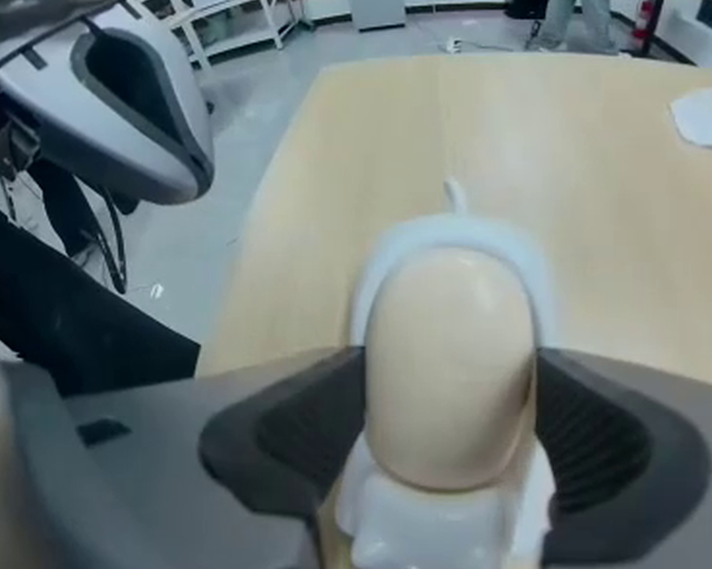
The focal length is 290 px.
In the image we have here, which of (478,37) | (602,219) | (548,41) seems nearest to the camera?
(602,219)

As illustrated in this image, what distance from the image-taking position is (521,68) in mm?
254

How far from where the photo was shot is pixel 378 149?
0.253 meters

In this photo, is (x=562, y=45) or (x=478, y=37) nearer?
(x=562, y=45)

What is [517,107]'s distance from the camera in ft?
0.745

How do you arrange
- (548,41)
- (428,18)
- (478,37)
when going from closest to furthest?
(548,41), (478,37), (428,18)

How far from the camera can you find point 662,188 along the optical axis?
0.144 meters

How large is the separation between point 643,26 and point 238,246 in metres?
3.518

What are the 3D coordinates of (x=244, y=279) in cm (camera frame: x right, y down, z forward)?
(-8.5, -0.2, 23.2)

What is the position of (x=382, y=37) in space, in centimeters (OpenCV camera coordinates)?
(9.5, -211.4, 198.8)

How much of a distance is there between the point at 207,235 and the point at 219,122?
104.9 cm

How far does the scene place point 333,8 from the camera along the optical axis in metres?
2.285

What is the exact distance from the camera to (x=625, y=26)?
1345 mm

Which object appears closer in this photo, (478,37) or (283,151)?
(283,151)

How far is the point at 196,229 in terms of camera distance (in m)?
1.422

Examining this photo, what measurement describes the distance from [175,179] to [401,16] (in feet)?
9.903

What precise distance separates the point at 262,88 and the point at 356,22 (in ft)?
3.699

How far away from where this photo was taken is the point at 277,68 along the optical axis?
2102 mm

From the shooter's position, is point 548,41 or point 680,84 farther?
point 548,41

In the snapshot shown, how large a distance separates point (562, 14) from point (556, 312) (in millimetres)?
2390

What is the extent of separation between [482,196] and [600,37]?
7.549 ft

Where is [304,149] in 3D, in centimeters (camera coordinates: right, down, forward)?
(-5.7, -13.2, 28.3)

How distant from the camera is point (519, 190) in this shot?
0.625 ft
